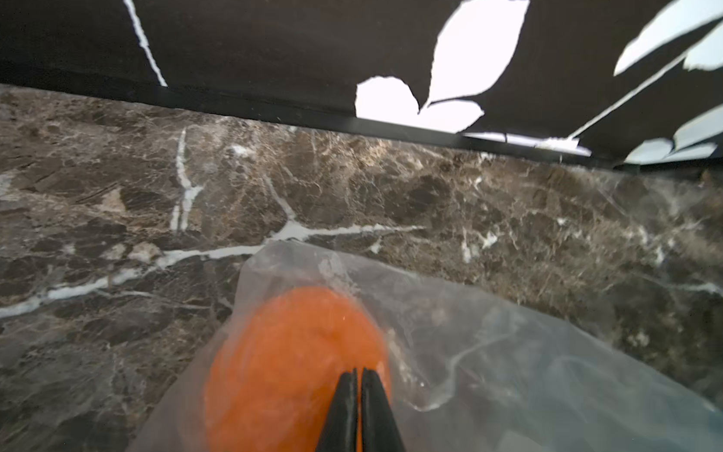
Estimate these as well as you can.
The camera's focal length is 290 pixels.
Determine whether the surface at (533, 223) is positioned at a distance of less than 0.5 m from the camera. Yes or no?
yes
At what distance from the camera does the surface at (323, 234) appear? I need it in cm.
Seen from the camera, the surface at (323, 234) lies at a depth of 20.0 cm.
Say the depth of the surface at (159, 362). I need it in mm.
From the lens, the surface at (159, 362) is about 145 mm away.
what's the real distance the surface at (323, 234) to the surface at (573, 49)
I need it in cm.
Straight-line distance, the surface at (323, 234) to the surface at (573, 49): 26.1 cm.
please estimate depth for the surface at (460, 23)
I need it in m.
From the lens, the surface at (460, 23) is about 0.217 m away.
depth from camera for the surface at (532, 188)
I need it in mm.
The depth of the surface at (532, 188) is 293 mm.
